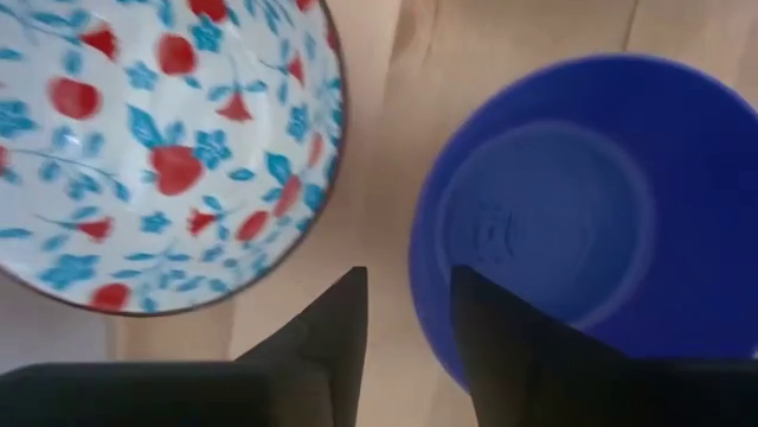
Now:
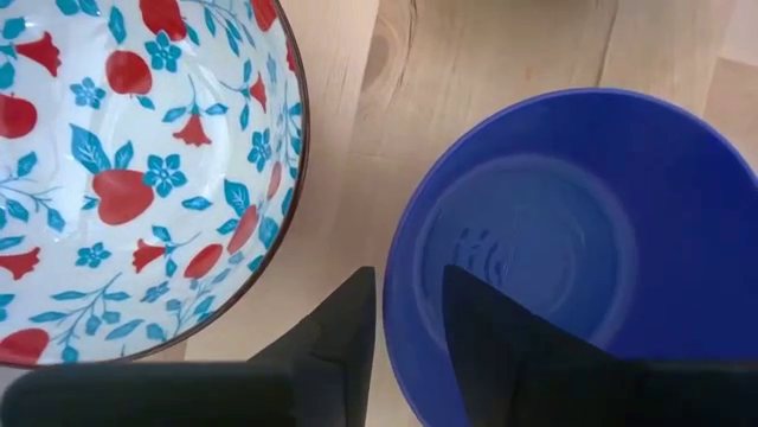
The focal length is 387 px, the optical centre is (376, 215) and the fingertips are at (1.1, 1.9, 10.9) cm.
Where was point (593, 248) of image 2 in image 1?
[610, 220]
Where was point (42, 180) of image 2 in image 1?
[108, 157]
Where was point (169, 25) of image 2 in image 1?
[212, 9]
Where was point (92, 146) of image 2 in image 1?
[148, 125]
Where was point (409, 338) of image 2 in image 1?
[434, 298]
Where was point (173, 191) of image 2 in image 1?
[220, 164]
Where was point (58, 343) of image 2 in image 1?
[137, 295]
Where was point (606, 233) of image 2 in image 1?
[626, 204]
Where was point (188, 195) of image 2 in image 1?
[234, 167]
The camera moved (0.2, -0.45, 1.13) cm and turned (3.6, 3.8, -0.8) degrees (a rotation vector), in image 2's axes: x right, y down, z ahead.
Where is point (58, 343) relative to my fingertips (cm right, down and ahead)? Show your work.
In image 1: (137, 295)
Lens distortion: small
Corrected for the turn = (137, 295) rotated by (-3.6, -3.8, 0.8) degrees = (95, 321)
Parallax in x = 95 - 58 = 37 px
Pixels from centre = 95 - 376 = -281 px
Depth = (focal length * move right - pixels from centre * move ahead) / parallax = (387 * 0.2 - (-281) * 1.13) / 37 = (77.4 - (-317.53)) / 37 = 394.93 / 37 = 10.7 cm
Right of the camera = (x - centre x) * depth / focal length = (58 - 376) * 10.7 / 387 = -8.8 cm
Down from the camera = (y - centre y) * depth / focal length = (343 - 215) * 10.7 / 387 = 3.5 cm
From the fingertips = (right, down, depth) - fingertips = (-8.8, 3.5, 10.7) - (1.1, 1.9, 10.9) = (-9.9, 1.6, -0.2) cm
If I closed now, would that point be between the fingertips? no
